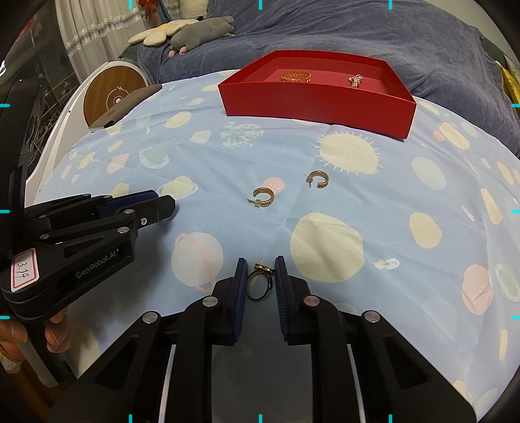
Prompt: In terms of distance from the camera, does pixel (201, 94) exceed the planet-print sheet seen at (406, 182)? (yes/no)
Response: Yes

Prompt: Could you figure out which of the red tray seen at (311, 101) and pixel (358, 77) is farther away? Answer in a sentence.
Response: Pixel (358, 77), it's more distant.

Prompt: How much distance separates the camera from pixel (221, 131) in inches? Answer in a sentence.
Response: Its depth is about 9.0 inches.

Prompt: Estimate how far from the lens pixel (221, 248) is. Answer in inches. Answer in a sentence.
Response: I'd say 5.5 inches.

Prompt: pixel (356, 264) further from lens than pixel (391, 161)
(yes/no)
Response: No

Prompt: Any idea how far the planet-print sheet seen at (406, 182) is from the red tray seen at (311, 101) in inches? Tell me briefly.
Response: ~5.2 inches

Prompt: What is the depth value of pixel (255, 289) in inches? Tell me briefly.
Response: Somewhere near 4.7 inches.

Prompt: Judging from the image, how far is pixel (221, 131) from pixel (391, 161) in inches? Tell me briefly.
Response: roughly 7.7 inches

